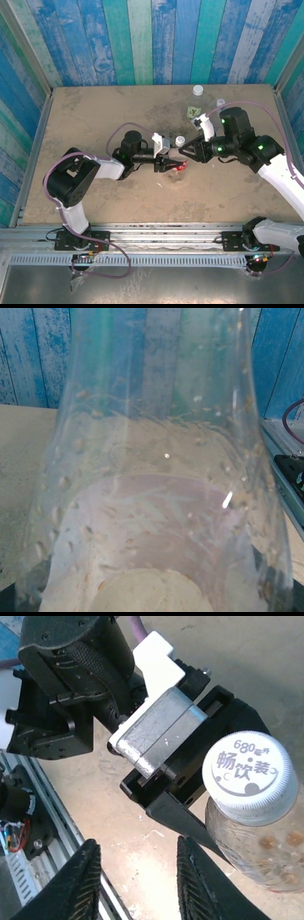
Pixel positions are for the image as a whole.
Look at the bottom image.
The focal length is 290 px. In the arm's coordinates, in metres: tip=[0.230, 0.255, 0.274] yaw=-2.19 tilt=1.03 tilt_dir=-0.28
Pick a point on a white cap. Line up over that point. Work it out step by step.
White cap: pixel (251, 772)
Spot straight below the gripper: (264, 880)
Gap right in the picture ≈ 0.038 m (measured parallel to the ground, though from here the point appears left of the landing spot)
Gap up in the picture ≈ 0.022 m
Picture right, in the arm's axes = (cos(yaw), sin(yaw)) = (cos(-2.19), sin(-2.19)) = (-0.580, -0.814)
Picture up, in the arm's axes = (-sin(yaw), cos(yaw)) = (0.814, -0.580)
Move = gap right * picture right + gap up * picture up = 0.038 * (-0.580, -0.814) + 0.022 * (0.814, -0.580) = (-0.004, -0.044) m
Goal = tip + move = (0.230, 0.255) + (-0.004, -0.044) = (0.226, 0.211) m
Distance to move = sqrt((-0.004)^2 + (-0.044)^2) = 0.044 m
Lined up already (within 0.02 m)? 0.044 >= 0.02, so no
